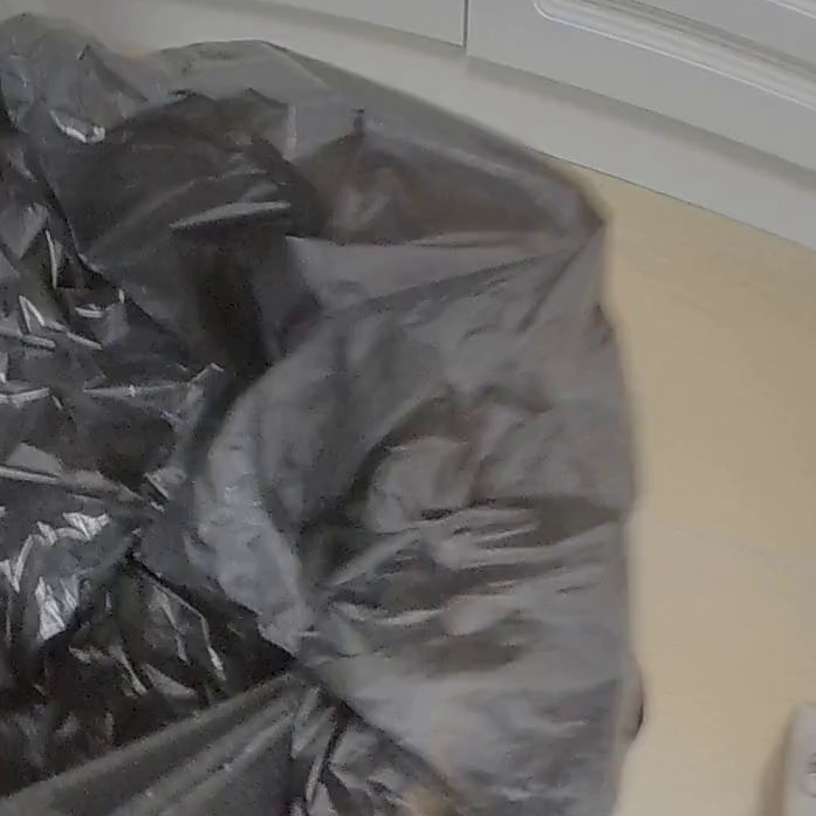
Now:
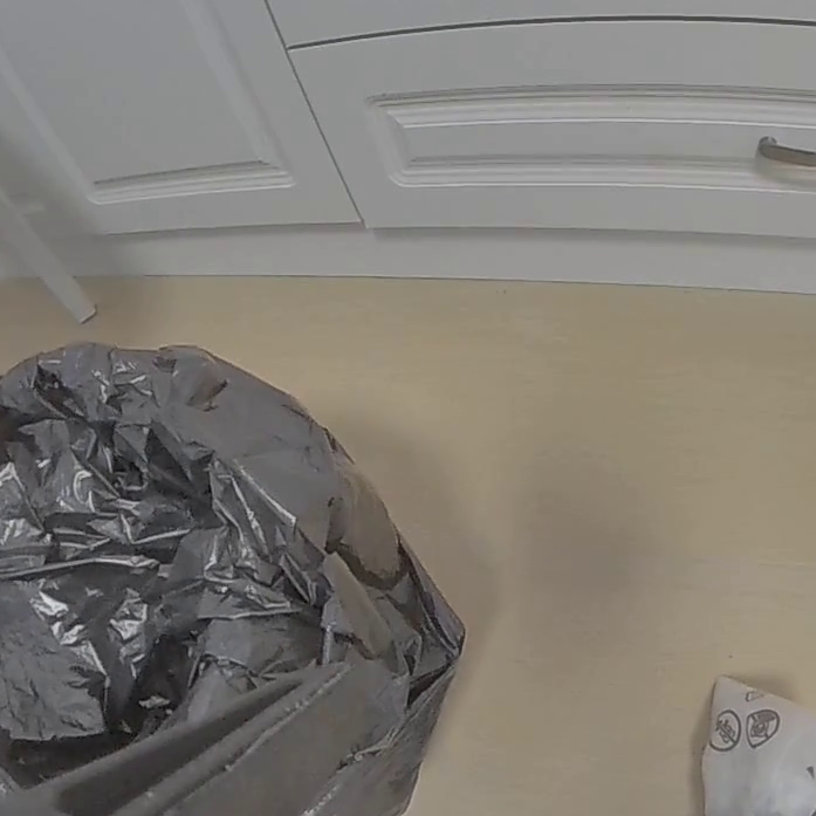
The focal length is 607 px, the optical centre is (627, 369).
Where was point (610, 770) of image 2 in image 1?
[663, 799]
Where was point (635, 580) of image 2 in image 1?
[719, 571]
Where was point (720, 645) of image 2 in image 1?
[804, 666]
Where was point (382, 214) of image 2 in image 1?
[494, 44]
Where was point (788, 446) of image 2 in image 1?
out of view
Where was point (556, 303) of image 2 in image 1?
[660, 218]
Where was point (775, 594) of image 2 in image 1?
out of view
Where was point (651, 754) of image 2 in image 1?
[713, 784]
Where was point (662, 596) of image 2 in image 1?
[748, 597]
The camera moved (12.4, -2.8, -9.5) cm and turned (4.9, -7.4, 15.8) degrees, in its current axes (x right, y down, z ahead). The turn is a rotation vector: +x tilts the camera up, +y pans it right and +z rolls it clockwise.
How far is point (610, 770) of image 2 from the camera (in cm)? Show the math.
In image 1: (663, 799)
Lens distortion: too large to triangulate
Depth: about 34.0 cm
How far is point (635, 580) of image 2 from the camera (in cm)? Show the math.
In image 1: (719, 571)
Lens distortion: small
Corrected for the turn = (719, 571) rotated by (-4.9, 7.4, -15.8) degrees = (868, 592)
Shift in x = 868 - 635 = 233 px
Pixels from centre = 868 - 627 = 241 px
Depth = (focal length * move right - pixels from centre * move ahead) / shift = (607 * 12.4 - 241 * (-9.5)) / 233 = (7526.8 - (-2289.5)) / 233 = 9816.3 / 233 = 42.1 cm
